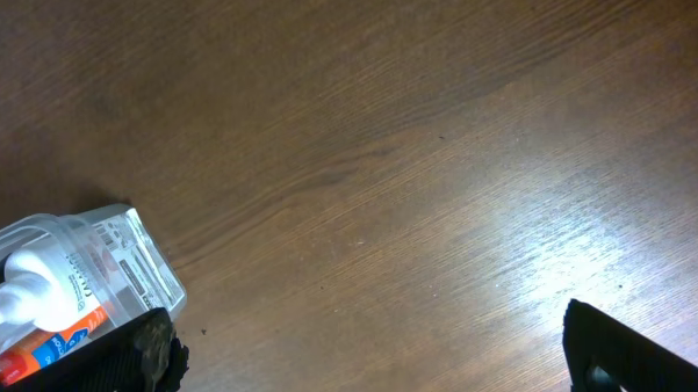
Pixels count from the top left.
[request] What depth does the camera see pixel <324, 290> at? [centimeters] Roughly is fine.
[reply] Roughly 36 centimetres.
[request] What depth does the camera see pixel <678, 299> at? [centimeters] Roughly is fine.
[reply] Roughly 35 centimetres.
[request] What depth does the camera see pixel <136, 69> at? [centimeters] Roughly is fine.
[reply] Roughly 32 centimetres.
[request] What depth does the camera see pixel <244, 238> at? [centimeters] Roughly is fine.
[reply] Roughly 35 centimetres.
